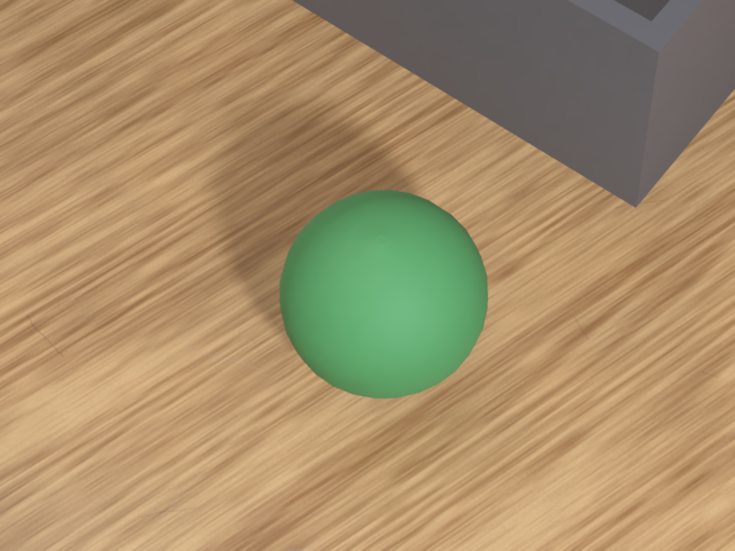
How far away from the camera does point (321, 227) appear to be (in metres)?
0.543

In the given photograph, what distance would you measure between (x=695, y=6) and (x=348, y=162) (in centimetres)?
12.2

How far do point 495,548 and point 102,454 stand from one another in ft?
0.366

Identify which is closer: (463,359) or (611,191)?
(463,359)

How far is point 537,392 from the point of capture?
57.2cm

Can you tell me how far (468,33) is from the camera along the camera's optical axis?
0.591 m

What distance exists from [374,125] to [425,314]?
0.105 metres

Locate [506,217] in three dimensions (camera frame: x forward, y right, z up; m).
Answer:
(0.602, 0.041, 0.017)

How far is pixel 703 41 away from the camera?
0.566 m

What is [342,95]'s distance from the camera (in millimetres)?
626

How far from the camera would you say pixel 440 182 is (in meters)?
0.609

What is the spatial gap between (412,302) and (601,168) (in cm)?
9.7

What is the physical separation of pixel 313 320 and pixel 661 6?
0.568 ft

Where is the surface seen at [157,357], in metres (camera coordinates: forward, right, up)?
(0.582, -0.060, -0.023)

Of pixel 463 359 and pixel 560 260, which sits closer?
pixel 463 359

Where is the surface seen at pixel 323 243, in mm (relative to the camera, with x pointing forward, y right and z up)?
(538, -12, 8)

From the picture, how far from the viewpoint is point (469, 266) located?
1.776 ft

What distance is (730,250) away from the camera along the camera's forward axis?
59.4 cm

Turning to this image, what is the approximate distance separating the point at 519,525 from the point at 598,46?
0.131 m

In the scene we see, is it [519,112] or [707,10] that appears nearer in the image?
[707,10]

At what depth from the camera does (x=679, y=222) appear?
599 millimetres
